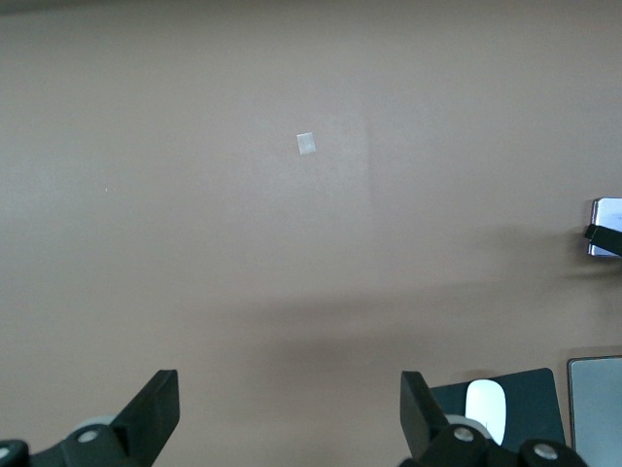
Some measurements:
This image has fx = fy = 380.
Estimate the distance that separates the surface at column 470, row 275 and the surface at column 259, row 36.
483 millimeters

Distance of the surface at column 35, row 29 from the lens?
587 millimeters

For this image, determine the depth of the surface at column 33, row 141.
601 millimeters

From this vantage point, how far off is the surface at column 52, row 88?
592 millimeters

Does the surface at column 262, row 209 sit beyond the 320 millimeters mark from the camera? True or false?
true

